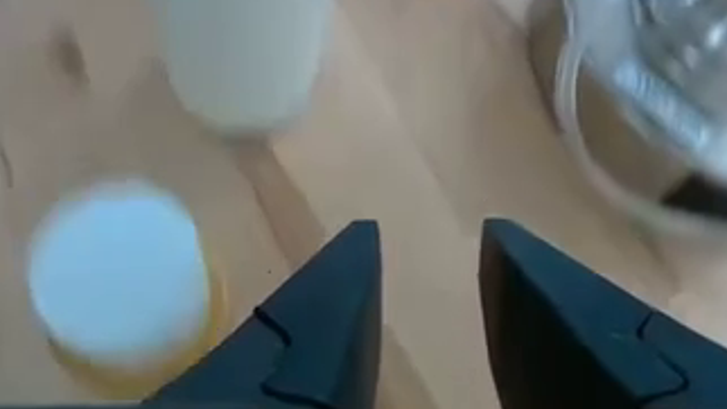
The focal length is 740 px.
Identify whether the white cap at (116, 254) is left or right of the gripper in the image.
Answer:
left
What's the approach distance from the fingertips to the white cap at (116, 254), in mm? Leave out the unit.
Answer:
5
